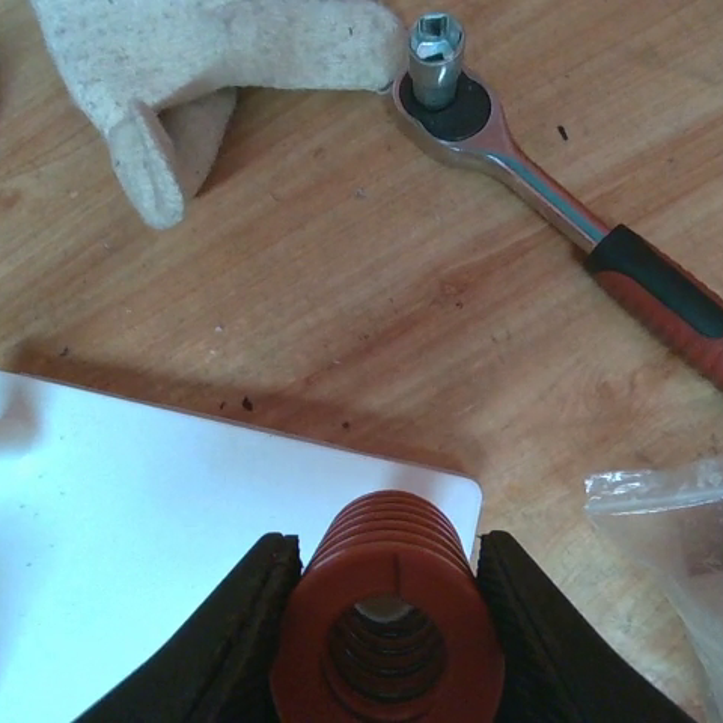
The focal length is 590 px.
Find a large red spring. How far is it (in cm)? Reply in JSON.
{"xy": [387, 639], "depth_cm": 9.5}
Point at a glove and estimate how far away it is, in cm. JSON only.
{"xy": [154, 71], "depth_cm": 18.6}
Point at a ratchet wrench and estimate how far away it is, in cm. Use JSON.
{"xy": [452, 113], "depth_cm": 18.3}
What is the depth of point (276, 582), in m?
0.08
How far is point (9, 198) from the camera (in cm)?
20.6
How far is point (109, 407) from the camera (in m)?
0.17
